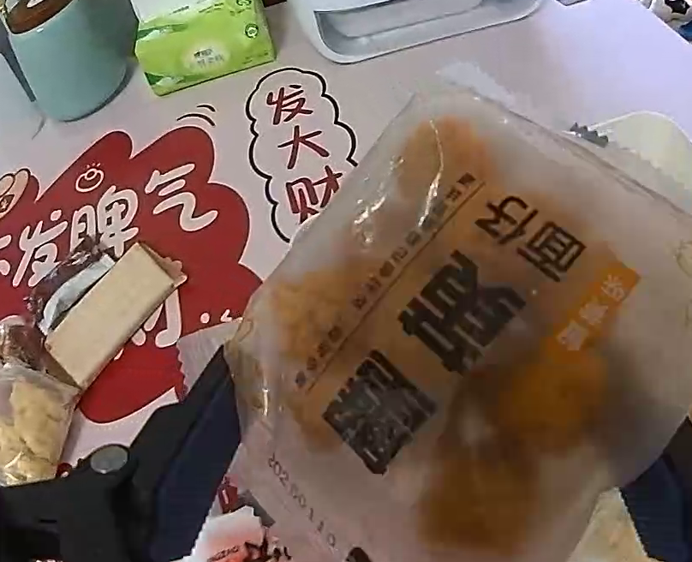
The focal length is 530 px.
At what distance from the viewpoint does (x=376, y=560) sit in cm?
8.6

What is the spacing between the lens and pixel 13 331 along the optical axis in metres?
0.35

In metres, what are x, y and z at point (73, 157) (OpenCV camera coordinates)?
(-0.285, -0.117, 0.481)

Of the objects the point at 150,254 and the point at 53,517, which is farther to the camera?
the point at 150,254

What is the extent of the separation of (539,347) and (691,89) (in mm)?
460

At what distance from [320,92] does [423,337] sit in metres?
0.41

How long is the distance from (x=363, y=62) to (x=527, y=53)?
0.16m

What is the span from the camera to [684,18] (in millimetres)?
1451

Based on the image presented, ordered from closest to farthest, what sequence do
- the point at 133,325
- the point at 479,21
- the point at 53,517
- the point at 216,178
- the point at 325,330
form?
the point at 53,517 → the point at 325,330 → the point at 133,325 → the point at 216,178 → the point at 479,21

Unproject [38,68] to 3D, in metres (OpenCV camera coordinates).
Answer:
(-0.327, -0.204, 0.448)

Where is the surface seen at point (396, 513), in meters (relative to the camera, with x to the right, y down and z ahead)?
(0.007, 0.039, 0.083)

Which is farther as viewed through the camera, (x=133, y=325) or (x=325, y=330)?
(x=133, y=325)

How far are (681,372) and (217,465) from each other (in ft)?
0.27

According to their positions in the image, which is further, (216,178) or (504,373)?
(216,178)

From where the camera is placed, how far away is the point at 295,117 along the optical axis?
1.461ft

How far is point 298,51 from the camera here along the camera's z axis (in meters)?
0.49

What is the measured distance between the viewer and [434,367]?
0.269ft

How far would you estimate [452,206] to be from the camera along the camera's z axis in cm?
9.1

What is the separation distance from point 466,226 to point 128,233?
385mm

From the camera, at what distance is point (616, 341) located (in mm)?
73

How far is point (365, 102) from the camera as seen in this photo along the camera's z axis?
0.44 m

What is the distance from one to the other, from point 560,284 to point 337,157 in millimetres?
351

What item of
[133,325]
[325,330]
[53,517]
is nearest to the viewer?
[53,517]
